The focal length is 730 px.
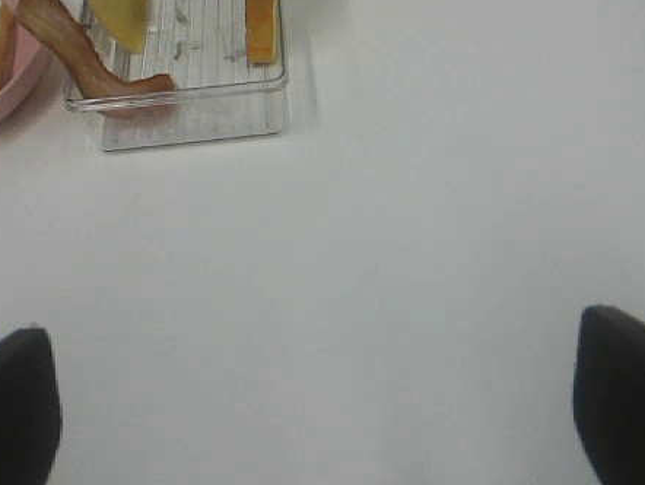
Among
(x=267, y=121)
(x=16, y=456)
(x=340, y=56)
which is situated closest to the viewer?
(x=16, y=456)

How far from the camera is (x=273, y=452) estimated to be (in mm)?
345

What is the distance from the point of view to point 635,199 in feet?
1.359

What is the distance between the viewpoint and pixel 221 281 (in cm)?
40.0

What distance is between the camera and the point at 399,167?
0.438 m

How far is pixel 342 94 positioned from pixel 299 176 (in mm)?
74

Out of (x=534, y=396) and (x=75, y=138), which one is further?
(x=75, y=138)

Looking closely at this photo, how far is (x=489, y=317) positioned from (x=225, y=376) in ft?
0.446

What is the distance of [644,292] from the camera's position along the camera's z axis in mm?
381

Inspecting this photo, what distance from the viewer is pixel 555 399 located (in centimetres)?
35.2

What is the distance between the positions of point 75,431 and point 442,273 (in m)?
0.199

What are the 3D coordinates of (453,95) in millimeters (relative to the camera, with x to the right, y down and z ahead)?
(85, -95, 469)

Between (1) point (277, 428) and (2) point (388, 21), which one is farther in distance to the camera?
(2) point (388, 21)

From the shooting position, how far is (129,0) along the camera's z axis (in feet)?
1.707

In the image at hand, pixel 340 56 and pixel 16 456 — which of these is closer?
pixel 16 456

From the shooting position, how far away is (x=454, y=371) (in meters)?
0.362

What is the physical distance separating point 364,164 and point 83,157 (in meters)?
0.178

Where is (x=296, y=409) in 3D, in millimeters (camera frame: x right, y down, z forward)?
(-12, 79, 356)

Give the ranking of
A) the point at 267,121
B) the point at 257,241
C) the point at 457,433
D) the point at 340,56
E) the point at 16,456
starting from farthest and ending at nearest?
the point at 340,56, the point at 267,121, the point at 257,241, the point at 457,433, the point at 16,456

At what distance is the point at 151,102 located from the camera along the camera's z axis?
0.431 m

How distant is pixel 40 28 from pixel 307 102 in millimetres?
168

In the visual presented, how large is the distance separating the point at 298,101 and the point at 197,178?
87 millimetres

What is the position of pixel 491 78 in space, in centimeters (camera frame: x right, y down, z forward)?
(11.1, -10.8, 47.6)
